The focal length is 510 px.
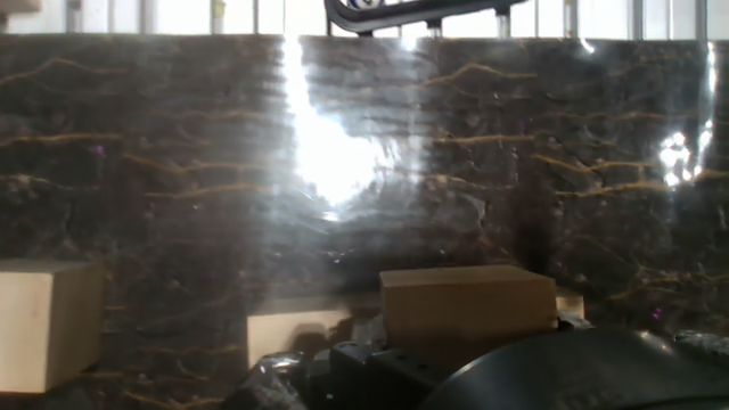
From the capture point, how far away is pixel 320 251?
326 millimetres

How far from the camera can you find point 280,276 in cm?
32.4

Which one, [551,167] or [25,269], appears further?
[551,167]

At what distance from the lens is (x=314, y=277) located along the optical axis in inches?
12.82

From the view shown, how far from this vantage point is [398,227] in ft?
1.079

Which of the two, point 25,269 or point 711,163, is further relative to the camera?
point 711,163

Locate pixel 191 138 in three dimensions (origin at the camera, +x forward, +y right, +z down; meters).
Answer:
(0.322, -0.112, -0.044)

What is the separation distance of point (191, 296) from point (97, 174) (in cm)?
9.5

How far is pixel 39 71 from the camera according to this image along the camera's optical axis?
31.8 cm

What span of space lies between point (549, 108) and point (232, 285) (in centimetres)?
23.2

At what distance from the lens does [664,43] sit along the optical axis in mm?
340

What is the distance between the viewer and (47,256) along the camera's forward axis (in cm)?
31.6

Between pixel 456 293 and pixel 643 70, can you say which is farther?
pixel 643 70

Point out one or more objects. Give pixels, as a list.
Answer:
- held block [468, 301]

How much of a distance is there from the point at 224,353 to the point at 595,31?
31.6 cm

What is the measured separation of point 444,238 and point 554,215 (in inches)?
2.87

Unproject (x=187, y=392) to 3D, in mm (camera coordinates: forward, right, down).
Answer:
(320, -114, 114)

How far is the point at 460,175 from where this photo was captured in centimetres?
33.2
